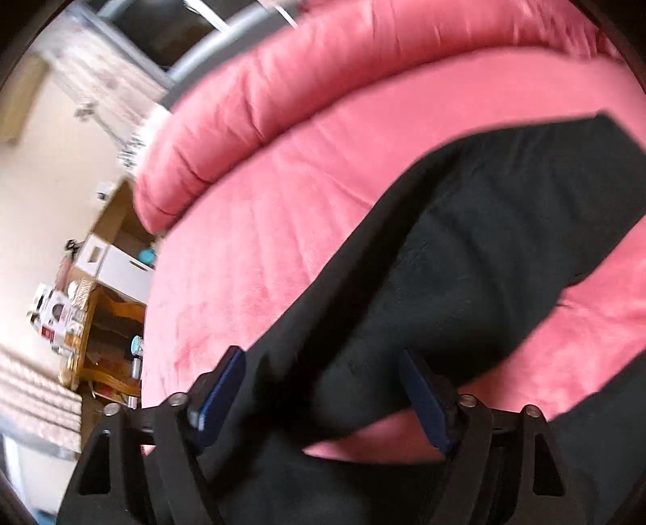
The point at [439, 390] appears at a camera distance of 3.0 inches.
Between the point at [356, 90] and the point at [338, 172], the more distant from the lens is the point at [356, 90].
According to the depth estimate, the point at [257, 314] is 9.6 inches from the camera.
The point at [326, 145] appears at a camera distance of 12.6 inches.
